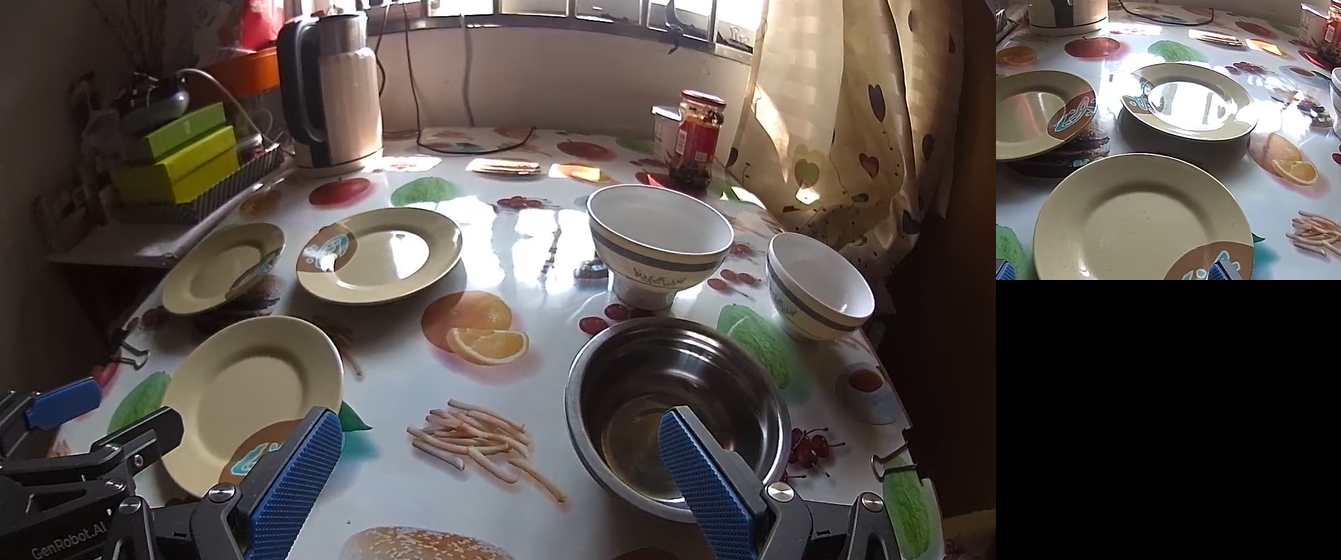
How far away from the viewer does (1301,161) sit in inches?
11.24

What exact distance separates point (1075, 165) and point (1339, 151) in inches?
11.56

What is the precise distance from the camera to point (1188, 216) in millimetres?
211

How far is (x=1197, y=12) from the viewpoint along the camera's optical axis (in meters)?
0.644

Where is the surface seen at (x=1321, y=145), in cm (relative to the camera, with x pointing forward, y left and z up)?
(31.5, -18.0, 0.0)

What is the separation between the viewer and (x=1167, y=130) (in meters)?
0.259

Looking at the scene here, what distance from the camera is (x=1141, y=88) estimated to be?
1.037 ft

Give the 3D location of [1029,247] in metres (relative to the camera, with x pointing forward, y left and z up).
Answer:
(0.175, 0.093, -0.072)

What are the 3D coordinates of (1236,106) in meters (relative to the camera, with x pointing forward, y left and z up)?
(0.318, -0.075, 0.037)

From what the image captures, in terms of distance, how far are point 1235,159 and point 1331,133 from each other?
166 mm

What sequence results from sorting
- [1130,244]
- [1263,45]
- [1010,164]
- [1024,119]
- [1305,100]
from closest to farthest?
[1130,244]
[1010,164]
[1024,119]
[1305,100]
[1263,45]

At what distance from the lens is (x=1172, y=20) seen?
567 millimetres

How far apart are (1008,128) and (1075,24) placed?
266 mm

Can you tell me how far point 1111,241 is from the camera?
0.612ft

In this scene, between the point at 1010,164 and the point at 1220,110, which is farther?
the point at 1220,110

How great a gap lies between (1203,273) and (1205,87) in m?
0.222

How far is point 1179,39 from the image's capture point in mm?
479

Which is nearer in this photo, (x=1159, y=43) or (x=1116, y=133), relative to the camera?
(x=1116, y=133)

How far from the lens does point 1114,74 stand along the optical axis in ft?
1.178

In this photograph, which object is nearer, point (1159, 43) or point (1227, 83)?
point (1227, 83)

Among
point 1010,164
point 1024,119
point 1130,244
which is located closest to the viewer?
point 1130,244

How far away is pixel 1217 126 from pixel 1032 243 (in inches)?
7.93

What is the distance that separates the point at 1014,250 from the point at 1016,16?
1.920 ft
